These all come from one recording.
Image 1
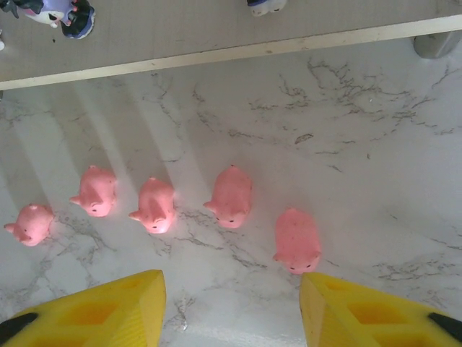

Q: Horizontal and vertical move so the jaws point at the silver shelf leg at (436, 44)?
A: 13 cm to the right; 7 cm up
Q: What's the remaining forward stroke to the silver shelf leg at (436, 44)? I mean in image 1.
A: 14 cm
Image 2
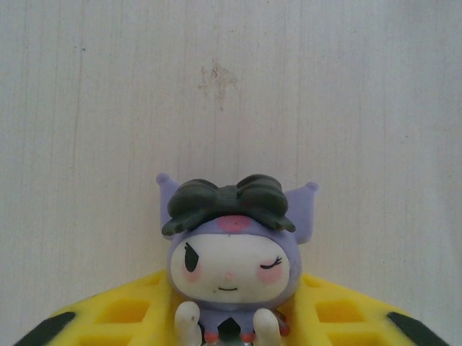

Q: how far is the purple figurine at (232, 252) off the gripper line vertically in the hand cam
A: 3 cm up
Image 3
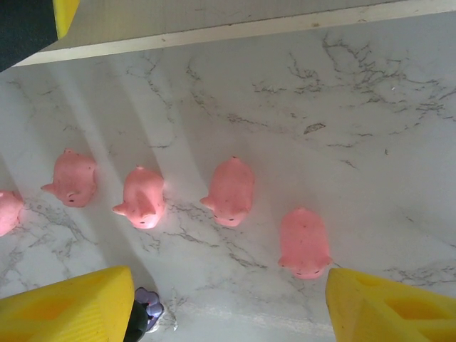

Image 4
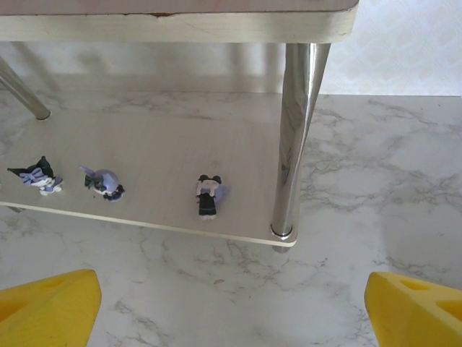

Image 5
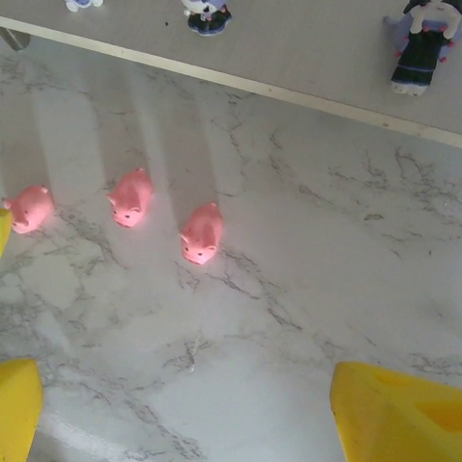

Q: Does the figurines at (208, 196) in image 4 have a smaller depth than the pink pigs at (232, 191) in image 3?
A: no
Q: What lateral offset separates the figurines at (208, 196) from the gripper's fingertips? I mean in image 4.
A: 3 cm to the left
